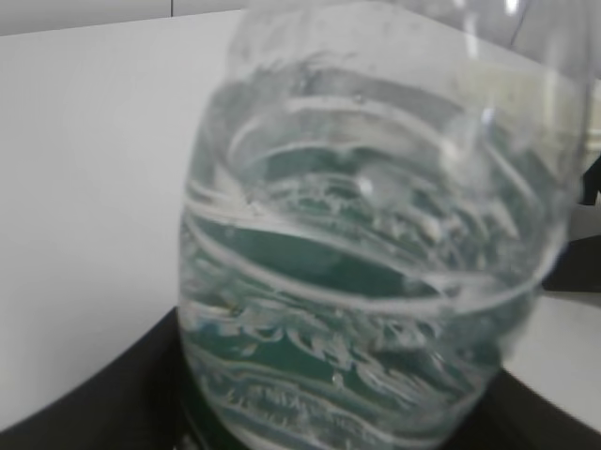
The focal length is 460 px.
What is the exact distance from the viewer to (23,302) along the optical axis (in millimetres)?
161

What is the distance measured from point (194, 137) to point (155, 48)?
0.124 metres

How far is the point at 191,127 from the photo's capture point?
0.287 metres

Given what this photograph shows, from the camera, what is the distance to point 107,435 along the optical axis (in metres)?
0.067

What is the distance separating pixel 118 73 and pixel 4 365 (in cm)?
22.1

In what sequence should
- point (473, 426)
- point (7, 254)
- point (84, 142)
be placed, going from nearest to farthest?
point (473, 426) → point (7, 254) → point (84, 142)

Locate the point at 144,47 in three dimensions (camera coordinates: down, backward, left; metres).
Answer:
(-0.125, -0.353, 0.121)

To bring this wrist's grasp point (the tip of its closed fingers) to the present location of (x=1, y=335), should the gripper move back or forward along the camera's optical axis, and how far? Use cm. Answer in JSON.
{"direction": "forward", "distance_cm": 3.0}

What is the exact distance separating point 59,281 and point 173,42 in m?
0.263

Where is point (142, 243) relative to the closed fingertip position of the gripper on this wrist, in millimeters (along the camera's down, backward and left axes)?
(-19, -82, 73)

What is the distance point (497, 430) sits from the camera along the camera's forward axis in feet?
0.240

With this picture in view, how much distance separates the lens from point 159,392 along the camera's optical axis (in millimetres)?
91

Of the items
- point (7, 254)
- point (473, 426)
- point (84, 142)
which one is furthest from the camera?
point (84, 142)

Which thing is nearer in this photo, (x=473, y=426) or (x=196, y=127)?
(x=473, y=426)

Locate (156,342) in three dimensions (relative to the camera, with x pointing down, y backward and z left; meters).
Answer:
(0.027, -0.096, 0.031)

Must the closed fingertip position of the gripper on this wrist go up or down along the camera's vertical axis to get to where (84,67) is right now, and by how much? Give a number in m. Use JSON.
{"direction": "up", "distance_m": 0.126}

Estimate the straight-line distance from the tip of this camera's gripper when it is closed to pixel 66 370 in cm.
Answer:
8.4

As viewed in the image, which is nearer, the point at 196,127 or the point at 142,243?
the point at 142,243

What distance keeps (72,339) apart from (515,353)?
19.2cm

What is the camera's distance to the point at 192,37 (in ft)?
1.308

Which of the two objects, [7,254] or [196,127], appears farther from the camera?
[196,127]

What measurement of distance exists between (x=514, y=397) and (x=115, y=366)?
0.073 m

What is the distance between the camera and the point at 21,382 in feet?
0.460

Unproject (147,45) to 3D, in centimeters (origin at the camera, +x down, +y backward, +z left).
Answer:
(-12.9, -35.7, 12.0)

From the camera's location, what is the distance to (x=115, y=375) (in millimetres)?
84

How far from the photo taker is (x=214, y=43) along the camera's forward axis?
1.325 ft

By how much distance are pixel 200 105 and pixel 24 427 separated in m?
0.268
